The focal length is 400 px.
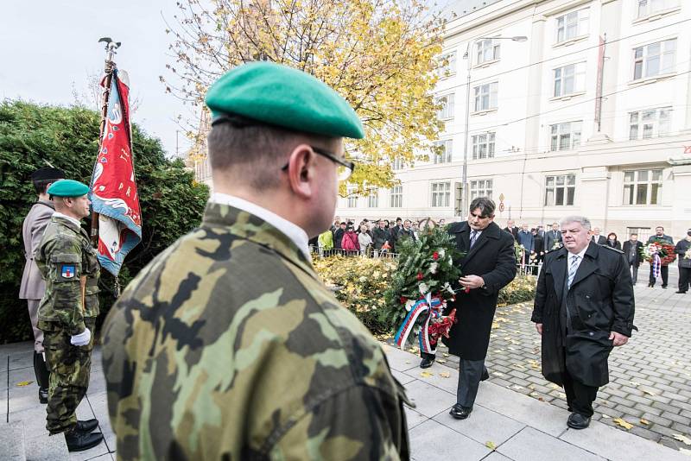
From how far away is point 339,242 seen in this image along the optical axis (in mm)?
18234

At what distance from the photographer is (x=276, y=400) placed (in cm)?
73

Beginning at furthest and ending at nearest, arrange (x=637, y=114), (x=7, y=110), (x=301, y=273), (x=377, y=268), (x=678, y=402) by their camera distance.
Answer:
(x=637, y=114) > (x=377, y=268) > (x=7, y=110) > (x=678, y=402) > (x=301, y=273)

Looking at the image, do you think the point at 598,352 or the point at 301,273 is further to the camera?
the point at 598,352

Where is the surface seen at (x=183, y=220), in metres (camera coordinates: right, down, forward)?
(-2.79, -0.17, 6.80)

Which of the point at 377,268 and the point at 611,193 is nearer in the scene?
the point at 377,268

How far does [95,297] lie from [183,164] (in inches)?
164

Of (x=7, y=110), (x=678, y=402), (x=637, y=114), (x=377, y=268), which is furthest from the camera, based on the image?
(x=637, y=114)

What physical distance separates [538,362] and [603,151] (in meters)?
24.2

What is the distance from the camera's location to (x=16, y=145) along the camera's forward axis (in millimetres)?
5254

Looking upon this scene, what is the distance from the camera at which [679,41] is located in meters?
22.4

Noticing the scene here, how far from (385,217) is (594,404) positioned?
1365 inches

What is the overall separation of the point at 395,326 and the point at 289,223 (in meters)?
4.15

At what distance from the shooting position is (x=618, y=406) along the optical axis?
15.3 ft

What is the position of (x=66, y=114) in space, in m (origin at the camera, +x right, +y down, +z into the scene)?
(-4.66, -1.94, 6.60)

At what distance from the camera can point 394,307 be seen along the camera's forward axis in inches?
192

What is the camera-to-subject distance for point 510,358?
6.33 m

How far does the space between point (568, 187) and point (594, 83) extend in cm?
684

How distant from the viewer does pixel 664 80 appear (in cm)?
2298

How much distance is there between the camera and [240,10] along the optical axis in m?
8.23

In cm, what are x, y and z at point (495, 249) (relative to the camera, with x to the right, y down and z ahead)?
(163, 21, 431)

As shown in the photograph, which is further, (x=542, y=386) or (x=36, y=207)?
(x=542, y=386)

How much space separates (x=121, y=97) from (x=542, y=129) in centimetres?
2929
